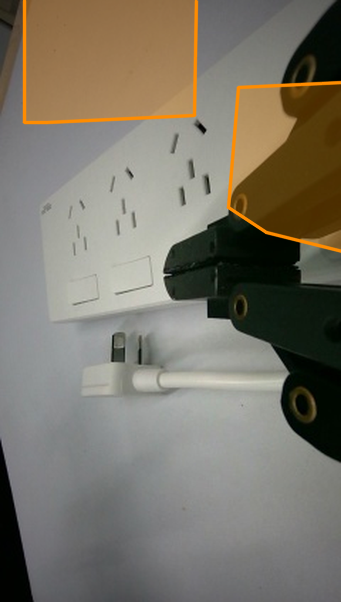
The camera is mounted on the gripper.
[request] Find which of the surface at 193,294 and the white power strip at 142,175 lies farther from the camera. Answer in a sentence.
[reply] Of the pair the surface at 193,294 and the white power strip at 142,175, the one farther out is the white power strip at 142,175.
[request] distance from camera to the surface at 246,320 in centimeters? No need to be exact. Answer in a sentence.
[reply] Measured from the camera, the surface at 246,320 is 7 centimeters away.
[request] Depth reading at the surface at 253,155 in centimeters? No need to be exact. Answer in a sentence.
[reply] The distance from the camera to the surface at 253,155 is 10 centimeters.
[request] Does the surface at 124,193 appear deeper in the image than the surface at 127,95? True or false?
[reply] False
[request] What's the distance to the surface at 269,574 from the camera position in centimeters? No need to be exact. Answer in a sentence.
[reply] The surface at 269,574 lies at roughly 13 centimeters from the camera.
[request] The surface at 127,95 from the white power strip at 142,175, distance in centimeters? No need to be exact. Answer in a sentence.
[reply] Between the surface at 127,95 and the white power strip at 142,175, the distance is 8 centimeters.
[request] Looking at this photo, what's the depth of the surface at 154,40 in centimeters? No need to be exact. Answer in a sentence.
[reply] The distance from the camera to the surface at 154,40 comes out to 17 centimeters.
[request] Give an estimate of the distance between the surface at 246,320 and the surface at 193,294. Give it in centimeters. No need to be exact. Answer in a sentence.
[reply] Measured in 3D, the distance from the surface at 246,320 to the surface at 193,294 is 2 centimeters.
